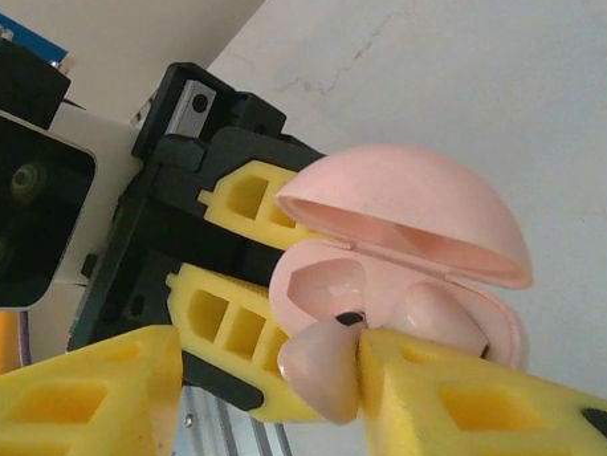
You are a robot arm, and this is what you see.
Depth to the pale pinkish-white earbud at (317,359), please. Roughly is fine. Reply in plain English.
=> Seen from the camera, the pale pinkish-white earbud at (317,359) lies at a depth of 0.08m.
